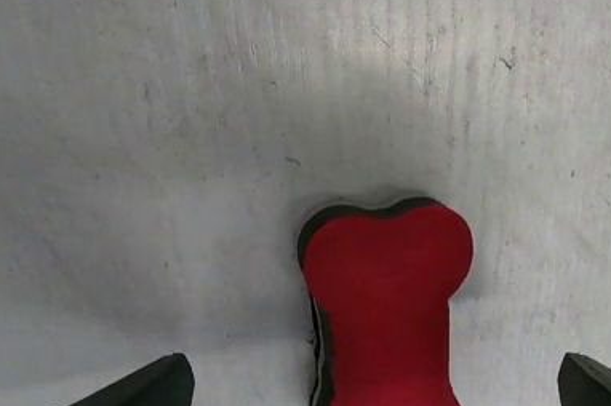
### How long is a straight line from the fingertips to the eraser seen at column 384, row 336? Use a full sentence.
The eraser seen at column 384, row 336 sits 0.8 centimetres from the gripper's fingertips.

